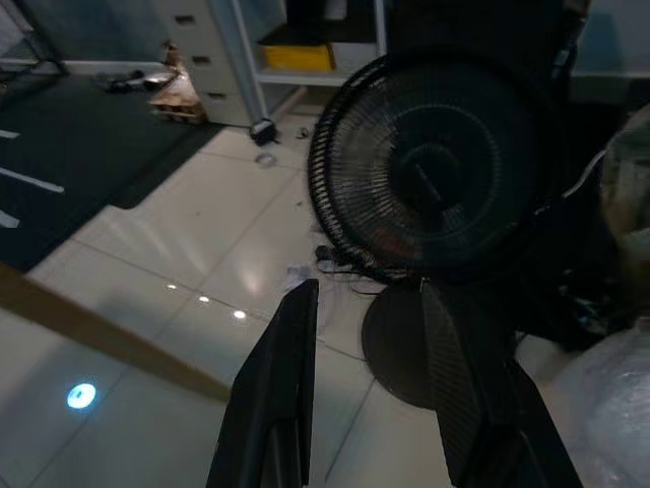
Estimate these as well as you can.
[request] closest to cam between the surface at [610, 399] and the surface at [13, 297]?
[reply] the surface at [13, 297]
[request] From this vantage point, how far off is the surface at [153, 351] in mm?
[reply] 614 mm
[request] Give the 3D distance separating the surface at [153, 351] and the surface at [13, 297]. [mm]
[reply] 215 mm
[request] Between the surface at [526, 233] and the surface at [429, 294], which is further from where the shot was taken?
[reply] the surface at [526, 233]
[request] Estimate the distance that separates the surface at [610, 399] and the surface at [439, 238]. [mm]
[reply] 303 mm
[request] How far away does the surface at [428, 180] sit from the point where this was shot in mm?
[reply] 537 mm
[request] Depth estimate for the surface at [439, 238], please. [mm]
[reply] 561 mm
